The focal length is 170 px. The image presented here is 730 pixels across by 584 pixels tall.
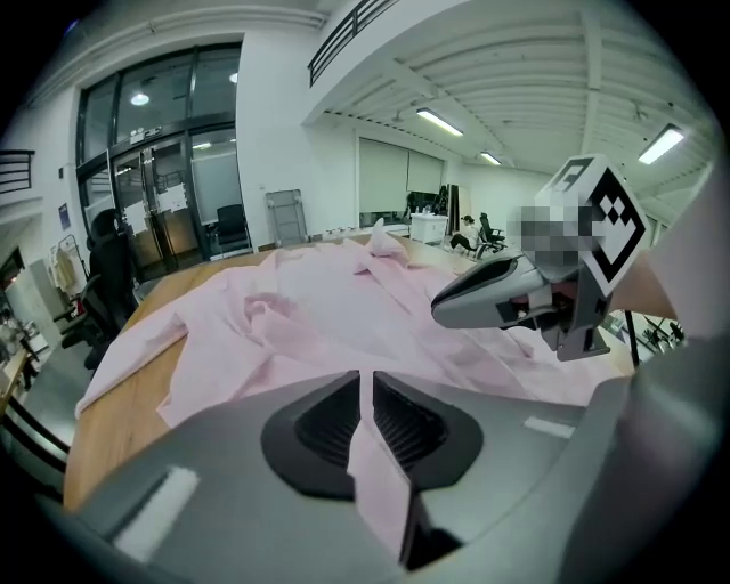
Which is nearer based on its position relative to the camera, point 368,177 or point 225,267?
point 225,267

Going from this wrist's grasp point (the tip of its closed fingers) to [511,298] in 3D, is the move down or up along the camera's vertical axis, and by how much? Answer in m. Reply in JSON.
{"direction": "up", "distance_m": 0.046}

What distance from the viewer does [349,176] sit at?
11.052ft

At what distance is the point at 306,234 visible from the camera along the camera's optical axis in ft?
10.733

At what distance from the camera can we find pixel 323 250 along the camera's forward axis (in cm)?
55.5

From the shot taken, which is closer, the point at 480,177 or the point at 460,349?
the point at 460,349

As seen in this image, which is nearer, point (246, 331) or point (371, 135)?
point (246, 331)

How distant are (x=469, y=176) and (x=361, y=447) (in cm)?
732.9

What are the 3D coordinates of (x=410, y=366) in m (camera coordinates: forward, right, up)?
(0.194, 0.057, -0.095)

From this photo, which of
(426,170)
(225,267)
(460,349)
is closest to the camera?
(460,349)

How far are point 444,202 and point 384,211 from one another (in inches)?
85.18

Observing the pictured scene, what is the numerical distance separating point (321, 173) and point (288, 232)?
1356 mm

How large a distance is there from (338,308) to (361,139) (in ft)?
14.676

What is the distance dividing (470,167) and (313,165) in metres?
5.394

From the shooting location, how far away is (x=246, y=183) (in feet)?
7.947

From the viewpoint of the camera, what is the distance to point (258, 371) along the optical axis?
17.5 centimetres

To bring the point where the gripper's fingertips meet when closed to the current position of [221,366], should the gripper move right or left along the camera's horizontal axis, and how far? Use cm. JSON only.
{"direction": "left", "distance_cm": 17.5}

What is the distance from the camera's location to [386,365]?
196 mm

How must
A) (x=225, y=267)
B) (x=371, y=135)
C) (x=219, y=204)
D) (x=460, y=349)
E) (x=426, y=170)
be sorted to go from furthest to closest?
(x=426, y=170) → (x=371, y=135) → (x=219, y=204) → (x=225, y=267) → (x=460, y=349)

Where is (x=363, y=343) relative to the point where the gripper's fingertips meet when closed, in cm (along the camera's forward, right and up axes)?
(11.6, -0.7, -2.1)

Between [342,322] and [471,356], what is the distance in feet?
0.622

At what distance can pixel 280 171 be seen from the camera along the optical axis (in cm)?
262.1

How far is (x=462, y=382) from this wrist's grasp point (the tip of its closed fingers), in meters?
0.134

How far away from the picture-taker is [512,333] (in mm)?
217

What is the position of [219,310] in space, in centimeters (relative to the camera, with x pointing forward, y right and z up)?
(24.5, -24.6, -3.8)

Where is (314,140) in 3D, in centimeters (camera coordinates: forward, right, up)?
(264.1, -93.1, 285.0)

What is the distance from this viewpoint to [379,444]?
0.398ft
